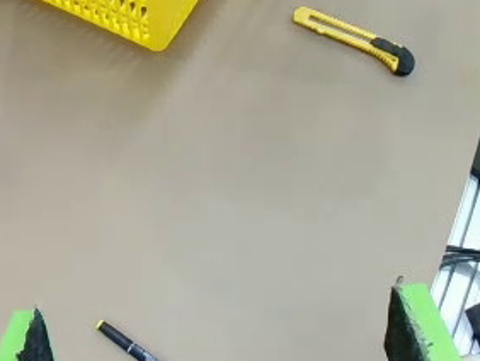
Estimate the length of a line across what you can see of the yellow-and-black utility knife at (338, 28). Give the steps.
Real span ≈ 14.4 cm
Endpoints: (298, 7), (413, 67)
Apparent span = √((413 - 298)² + (67 - 7)²) = 130 px
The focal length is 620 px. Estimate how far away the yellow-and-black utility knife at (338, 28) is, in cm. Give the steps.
Distance = focal length × real span / apparent span = 620 × 14.4 / 130 = 68.7 cm
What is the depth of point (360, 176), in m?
0.589
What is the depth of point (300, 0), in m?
0.686
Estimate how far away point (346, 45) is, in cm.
66.2
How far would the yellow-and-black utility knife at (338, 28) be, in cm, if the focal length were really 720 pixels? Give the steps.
Distance = focal length × real span / apparent span = 720 × 14.4 / 130 = 79.8 cm
